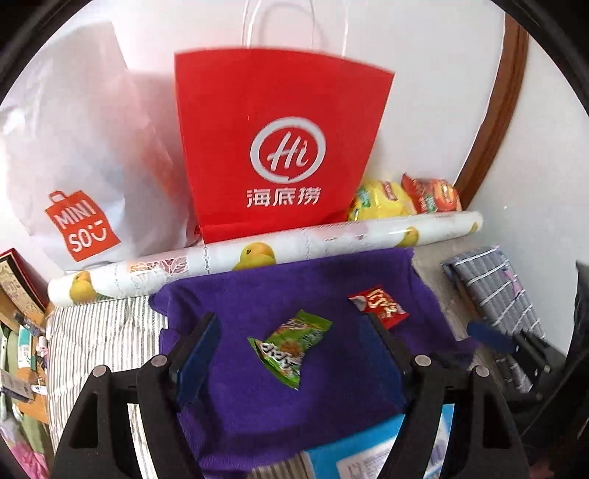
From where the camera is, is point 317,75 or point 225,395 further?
point 225,395

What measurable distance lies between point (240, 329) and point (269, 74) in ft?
0.879

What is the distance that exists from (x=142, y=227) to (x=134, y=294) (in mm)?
87

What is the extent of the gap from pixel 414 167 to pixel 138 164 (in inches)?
21.13

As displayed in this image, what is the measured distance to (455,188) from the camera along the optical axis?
532mm

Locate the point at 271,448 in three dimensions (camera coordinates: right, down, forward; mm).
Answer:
(-18, 184, 158)

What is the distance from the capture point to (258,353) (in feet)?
0.663

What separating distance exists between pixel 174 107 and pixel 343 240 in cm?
29.6

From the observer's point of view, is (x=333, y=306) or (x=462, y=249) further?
(x=462, y=249)

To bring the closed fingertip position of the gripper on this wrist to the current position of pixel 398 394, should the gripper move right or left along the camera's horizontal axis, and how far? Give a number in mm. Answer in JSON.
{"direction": "right", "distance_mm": 38}

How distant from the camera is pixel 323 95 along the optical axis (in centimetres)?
18.3

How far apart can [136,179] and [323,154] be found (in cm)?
21.0

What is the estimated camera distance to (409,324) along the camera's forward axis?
0.269 meters

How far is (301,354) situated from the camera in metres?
0.198

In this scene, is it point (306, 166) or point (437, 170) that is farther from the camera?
point (437, 170)

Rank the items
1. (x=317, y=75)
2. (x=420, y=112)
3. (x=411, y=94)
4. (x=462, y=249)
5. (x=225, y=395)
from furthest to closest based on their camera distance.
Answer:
(x=462, y=249), (x=420, y=112), (x=411, y=94), (x=225, y=395), (x=317, y=75)

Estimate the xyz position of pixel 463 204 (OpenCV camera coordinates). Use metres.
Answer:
(0.536, -0.160, 0.538)

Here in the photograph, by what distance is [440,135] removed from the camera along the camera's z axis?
0.386 meters

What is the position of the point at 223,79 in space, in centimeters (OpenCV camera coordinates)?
(-5.9, -15.4, 14.7)

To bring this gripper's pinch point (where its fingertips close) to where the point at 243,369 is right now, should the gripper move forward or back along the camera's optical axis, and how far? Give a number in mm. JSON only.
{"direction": "forward", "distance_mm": 88}

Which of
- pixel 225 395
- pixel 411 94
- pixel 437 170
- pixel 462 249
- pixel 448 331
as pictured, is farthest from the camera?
pixel 437 170

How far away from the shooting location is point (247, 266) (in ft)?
0.863

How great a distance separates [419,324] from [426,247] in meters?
0.186

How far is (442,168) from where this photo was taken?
47.1cm

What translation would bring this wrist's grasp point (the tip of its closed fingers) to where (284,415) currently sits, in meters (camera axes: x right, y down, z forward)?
(-0.006, 0.127, 0.059)

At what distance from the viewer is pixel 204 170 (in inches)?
8.67

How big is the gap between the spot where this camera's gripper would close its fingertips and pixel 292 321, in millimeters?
104
